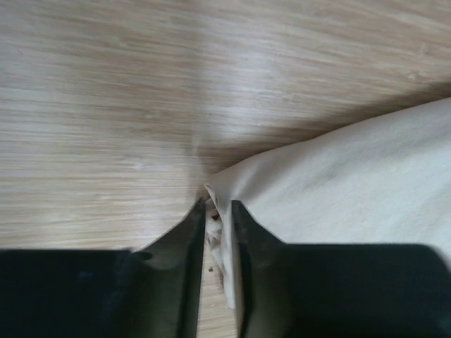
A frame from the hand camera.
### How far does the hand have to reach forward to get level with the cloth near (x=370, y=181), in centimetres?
Something like 3.1 cm.

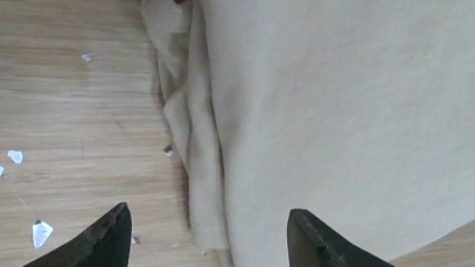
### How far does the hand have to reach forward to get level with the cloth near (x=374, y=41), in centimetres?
Something like 8.4 cm.

